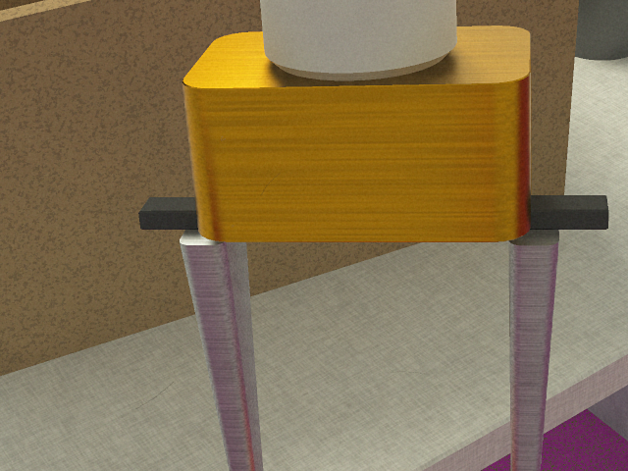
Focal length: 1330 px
| the spot at [78, 116] depth (from camera) | 71 centimeters. |
| camera depth of the spot at [135, 180] | 74 centimeters. |
| distance from camera to the spot at [524, 114] | 34 centimeters. |
| Euclidean the spot at [549, 327]–the spot at [78, 116] | 39 centimeters. |
| farther object (the spot at [247, 344] | the spot at [25, 202]) | The spot at [25, 202]. |
| the spot at [235, 47] depth | 38 centimeters. |
